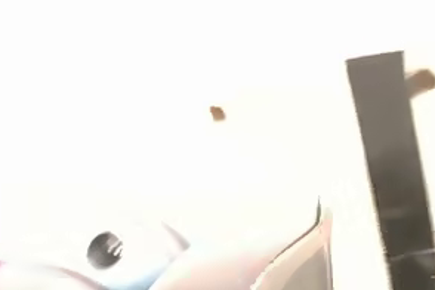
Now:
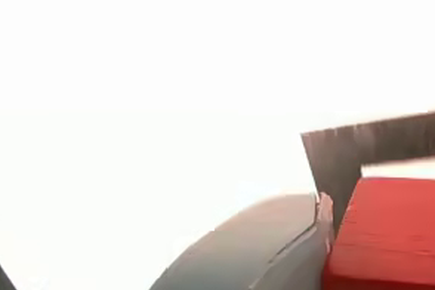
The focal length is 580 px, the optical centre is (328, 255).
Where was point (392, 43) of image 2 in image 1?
out of view
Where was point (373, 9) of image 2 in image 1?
out of view
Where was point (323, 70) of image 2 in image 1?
out of view
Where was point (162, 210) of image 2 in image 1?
out of view
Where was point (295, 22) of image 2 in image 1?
out of view
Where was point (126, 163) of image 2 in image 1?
out of view
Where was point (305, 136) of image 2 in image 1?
out of view
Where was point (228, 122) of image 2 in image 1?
out of view
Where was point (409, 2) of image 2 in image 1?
out of view
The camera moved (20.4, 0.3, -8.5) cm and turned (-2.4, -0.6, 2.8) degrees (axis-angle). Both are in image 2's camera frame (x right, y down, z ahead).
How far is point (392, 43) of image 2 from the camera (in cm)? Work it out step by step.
In image 1: out of view, so can't triangulate
Depth ≈ 17.4 cm
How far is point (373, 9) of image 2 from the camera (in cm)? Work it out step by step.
In image 1: out of view, so can't triangulate
Depth ≈ 17.0 cm
